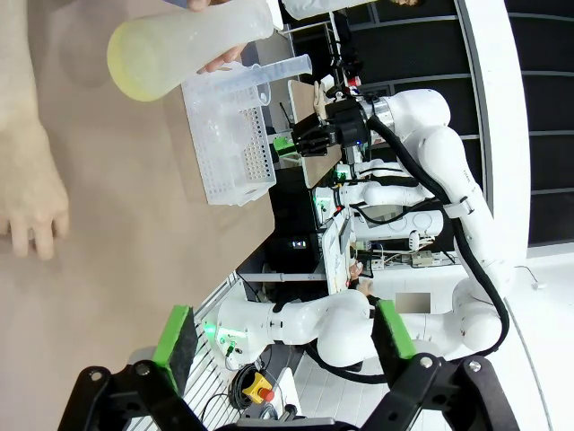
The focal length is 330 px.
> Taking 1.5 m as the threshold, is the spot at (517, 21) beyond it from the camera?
Yes.
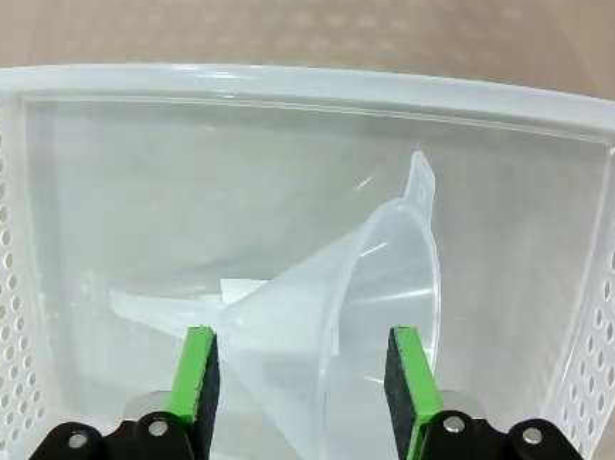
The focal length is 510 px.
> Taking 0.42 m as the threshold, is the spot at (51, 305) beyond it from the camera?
No.
